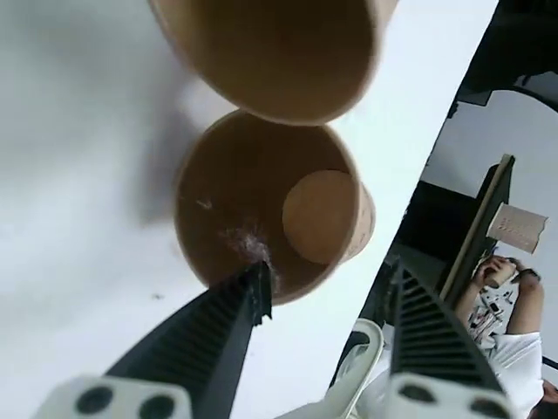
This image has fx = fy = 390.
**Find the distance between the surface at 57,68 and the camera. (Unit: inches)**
Around 4.5 in

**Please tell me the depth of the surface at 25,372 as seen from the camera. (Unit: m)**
Around 0.139 m

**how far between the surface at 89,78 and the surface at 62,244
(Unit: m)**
Around 0.056 m

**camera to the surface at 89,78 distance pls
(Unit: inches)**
Around 4.8 in

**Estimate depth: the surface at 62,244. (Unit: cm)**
Around 13.5 cm

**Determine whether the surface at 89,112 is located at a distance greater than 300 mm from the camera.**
No

